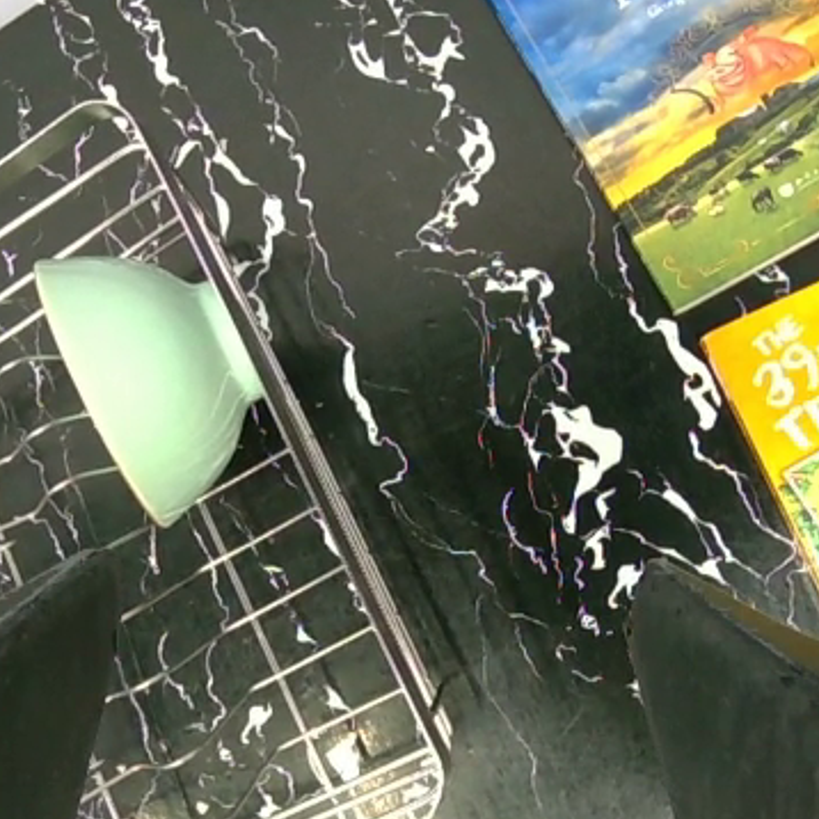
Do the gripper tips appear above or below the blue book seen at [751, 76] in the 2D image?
The gripper tips appear below the blue book seen at [751, 76] in the 2D image.
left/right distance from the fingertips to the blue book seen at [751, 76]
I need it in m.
About 0.163 m to the right.
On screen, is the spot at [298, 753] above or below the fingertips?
The spot at [298, 753] appears below the fingertips in the photo.
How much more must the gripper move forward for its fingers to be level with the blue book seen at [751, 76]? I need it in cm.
29.0 cm in the pointing direction.
